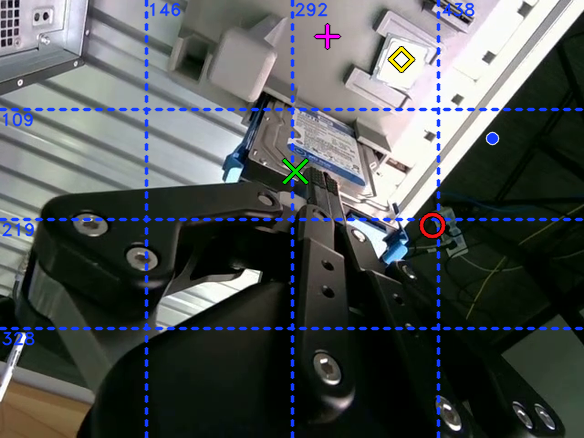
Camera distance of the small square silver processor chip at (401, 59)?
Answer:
11.5 inches
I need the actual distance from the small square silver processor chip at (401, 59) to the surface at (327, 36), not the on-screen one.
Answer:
2.5 inches
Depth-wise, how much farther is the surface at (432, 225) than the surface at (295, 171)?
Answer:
45.0 inches
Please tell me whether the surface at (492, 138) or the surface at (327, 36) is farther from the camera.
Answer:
the surface at (492, 138)
